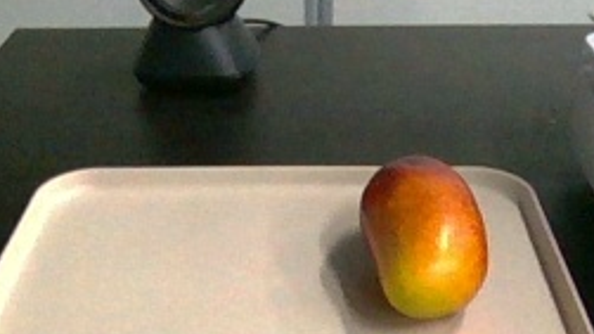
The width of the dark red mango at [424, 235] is 5.8 cm.
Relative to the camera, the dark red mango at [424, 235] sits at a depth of 45.6 cm.
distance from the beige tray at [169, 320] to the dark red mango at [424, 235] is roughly 13.5 cm
